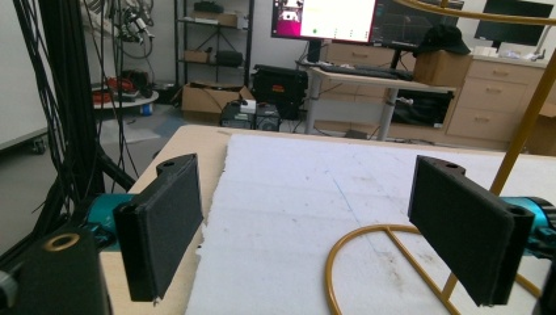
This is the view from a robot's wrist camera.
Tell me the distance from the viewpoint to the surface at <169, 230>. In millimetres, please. It's roughly 78 millimetres from the lens.
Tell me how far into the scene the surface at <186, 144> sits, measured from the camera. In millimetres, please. Somewhere near 451 millimetres.
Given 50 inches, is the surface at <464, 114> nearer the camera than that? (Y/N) N
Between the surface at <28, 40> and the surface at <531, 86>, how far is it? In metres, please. ~3.659 metres
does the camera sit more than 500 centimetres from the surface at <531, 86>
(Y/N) N
